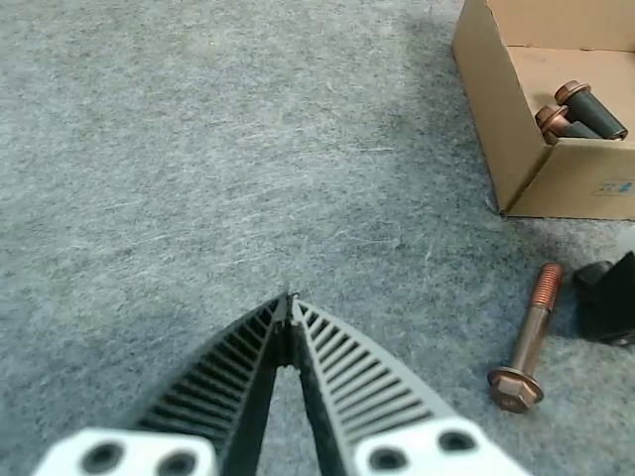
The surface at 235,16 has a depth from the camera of 12 inches.
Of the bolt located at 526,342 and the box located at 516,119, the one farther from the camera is the box.
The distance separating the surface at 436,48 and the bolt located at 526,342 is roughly 8 inches.
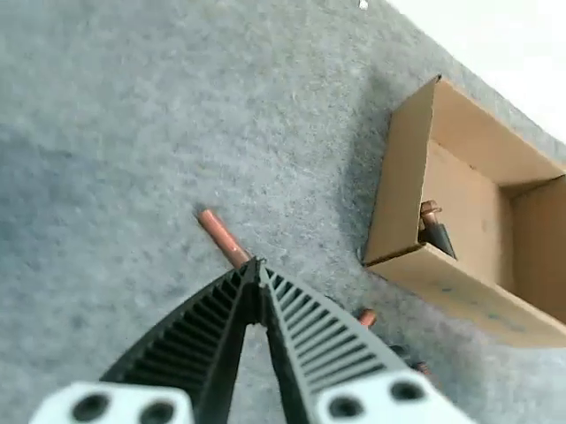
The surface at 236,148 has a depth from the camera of 10 inches.
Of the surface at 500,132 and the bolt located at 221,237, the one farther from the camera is the surface at 500,132.
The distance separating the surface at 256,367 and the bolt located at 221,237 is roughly 3 inches.
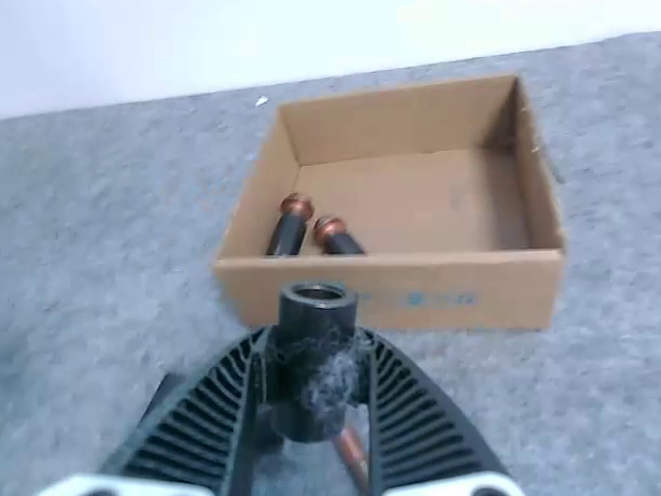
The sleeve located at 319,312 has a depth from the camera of 4 inches.
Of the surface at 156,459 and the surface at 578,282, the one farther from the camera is the surface at 578,282.
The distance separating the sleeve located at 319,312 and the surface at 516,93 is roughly 9 inches.
